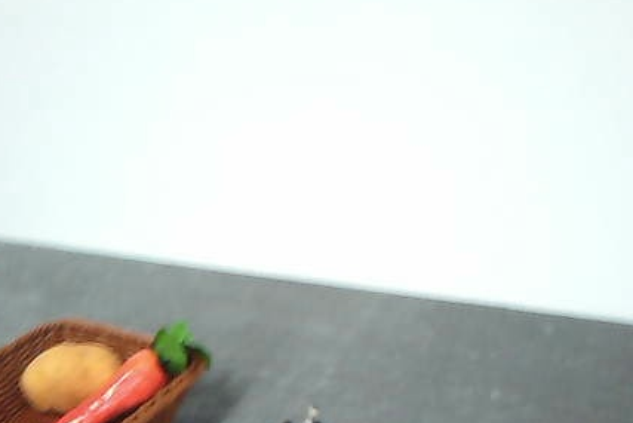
With x increasing rightward, is the step dx from the tan potato to the image centre positive?
yes
Turn this picture through a full turn: is the tan potato then on the left or right of it?
left
